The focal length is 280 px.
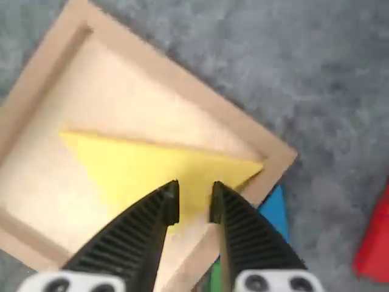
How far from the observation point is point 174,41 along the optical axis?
0.130m

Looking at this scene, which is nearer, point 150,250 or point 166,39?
point 150,250

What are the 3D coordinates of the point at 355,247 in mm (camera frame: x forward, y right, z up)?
(144, 86, -54)

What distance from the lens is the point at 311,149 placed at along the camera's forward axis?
13.7 cm

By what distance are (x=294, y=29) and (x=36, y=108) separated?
5.02 inches

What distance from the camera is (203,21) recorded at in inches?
5.09

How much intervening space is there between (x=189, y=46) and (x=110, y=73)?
0.040 m

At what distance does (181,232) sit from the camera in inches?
5.49

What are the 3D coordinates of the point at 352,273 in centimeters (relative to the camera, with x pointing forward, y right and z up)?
(14.6, 8.6, -6.9)

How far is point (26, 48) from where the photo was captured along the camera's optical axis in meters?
0.131

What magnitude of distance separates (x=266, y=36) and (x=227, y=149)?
0.056 m

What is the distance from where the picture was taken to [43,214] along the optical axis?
139 millimetres

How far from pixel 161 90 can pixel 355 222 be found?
119 millimetres

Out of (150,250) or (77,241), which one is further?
(77,241)

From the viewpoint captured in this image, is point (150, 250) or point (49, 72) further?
point (49, 72)

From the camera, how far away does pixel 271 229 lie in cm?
9.5

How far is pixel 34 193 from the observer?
5.43 inches
